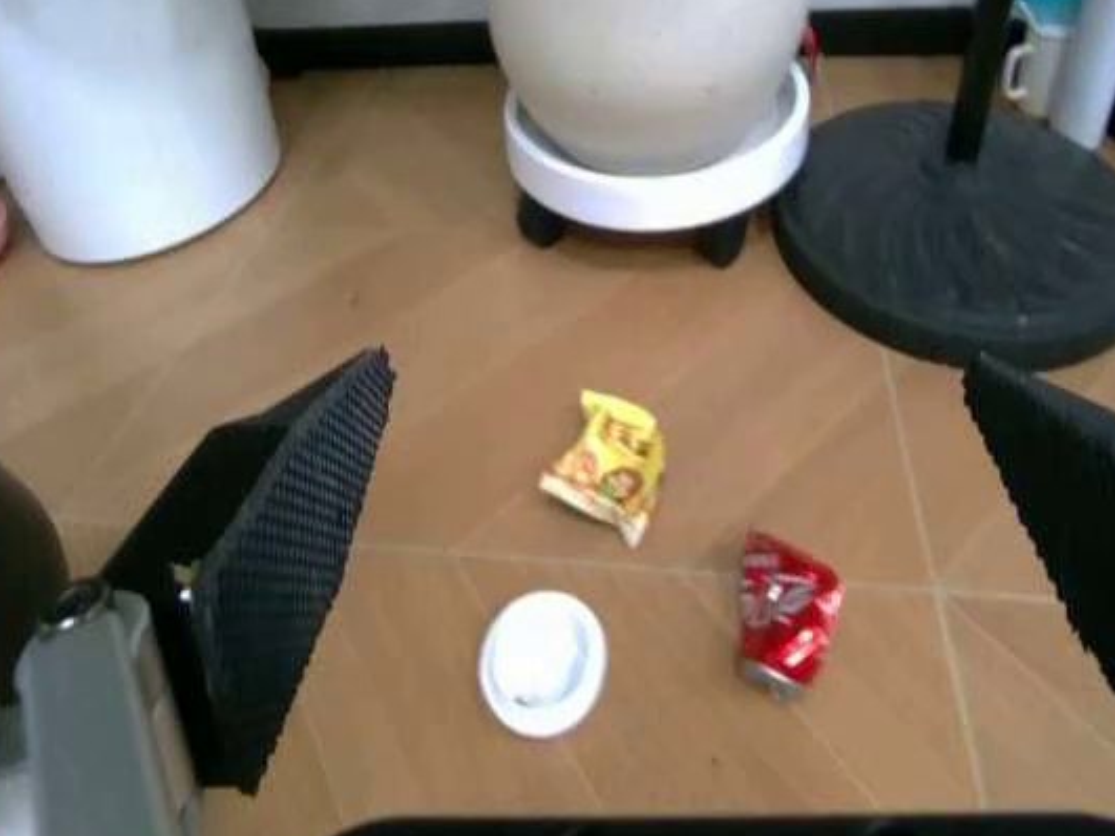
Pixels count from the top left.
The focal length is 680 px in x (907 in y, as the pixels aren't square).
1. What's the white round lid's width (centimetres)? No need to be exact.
10 centimeters
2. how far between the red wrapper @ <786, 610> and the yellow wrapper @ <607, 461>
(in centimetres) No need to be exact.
20 centimeters
